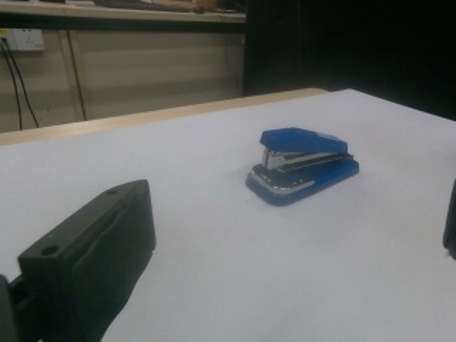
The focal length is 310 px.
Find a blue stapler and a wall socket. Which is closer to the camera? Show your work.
Blue stapler: at (308, 161), depth ≈ 31.8 cm
Wall socket: at (23, 39), depth ≈ 111.4 cm
Comparison: 31.8 < 111.4
Closer: blue stapler
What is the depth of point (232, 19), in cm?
156.9
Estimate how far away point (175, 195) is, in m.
0.291
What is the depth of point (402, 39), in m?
0.837
